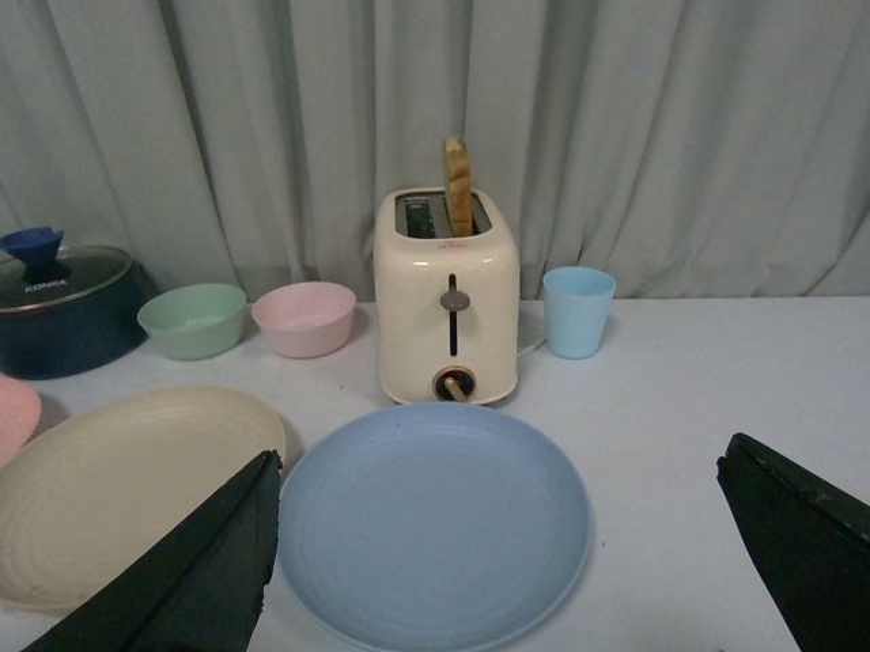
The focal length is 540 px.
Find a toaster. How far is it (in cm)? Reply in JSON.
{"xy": [445, 288], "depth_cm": 44.9}
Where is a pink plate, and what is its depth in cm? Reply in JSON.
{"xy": [19, 400], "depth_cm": 52.6}
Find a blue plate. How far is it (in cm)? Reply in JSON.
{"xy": [432, 533], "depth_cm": 39.6}
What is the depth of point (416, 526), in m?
0.402
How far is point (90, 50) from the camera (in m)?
0.537
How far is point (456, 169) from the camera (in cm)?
48.7
